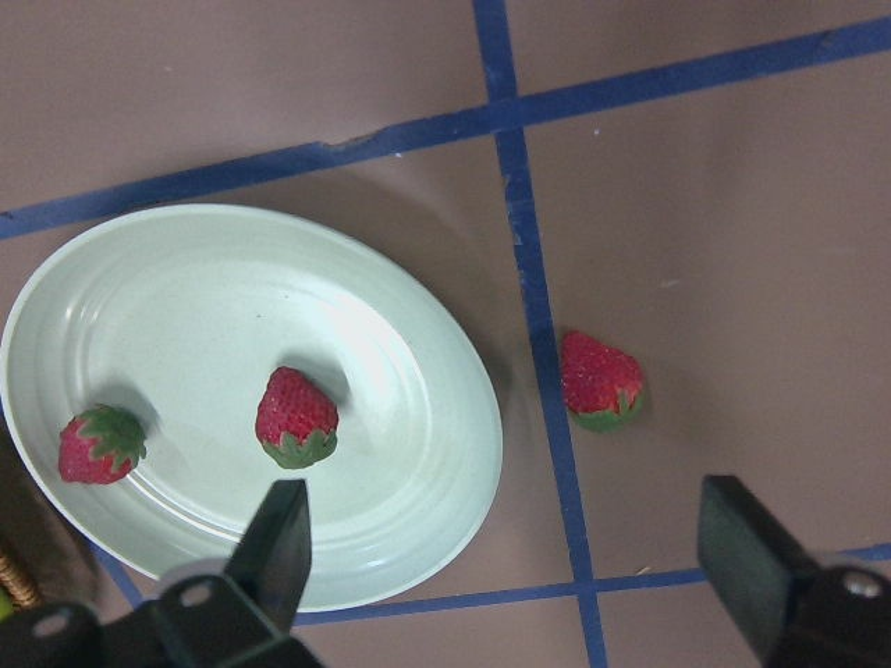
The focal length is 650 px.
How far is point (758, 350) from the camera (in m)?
0.254
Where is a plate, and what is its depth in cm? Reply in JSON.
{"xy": [164, 313], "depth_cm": 24.9}
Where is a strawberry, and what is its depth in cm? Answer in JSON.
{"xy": [295, 427], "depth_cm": 24.2}
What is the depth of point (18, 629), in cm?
9.0
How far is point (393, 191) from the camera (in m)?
0.228
